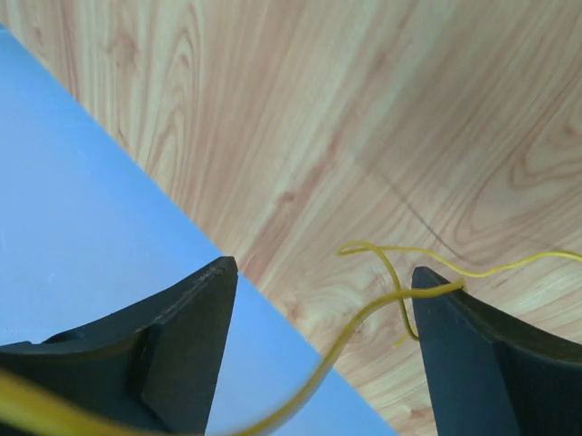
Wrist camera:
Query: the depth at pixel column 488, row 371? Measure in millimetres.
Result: About 77 millimetres.
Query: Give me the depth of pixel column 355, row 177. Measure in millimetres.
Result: About 219 millimetres.
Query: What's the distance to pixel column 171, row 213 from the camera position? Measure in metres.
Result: About 0.388 metres.
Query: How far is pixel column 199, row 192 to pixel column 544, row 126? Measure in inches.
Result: About 10.0 inches.
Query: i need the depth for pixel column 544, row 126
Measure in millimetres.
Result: About 146 millimetres.
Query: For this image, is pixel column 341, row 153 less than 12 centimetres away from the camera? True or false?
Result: False.
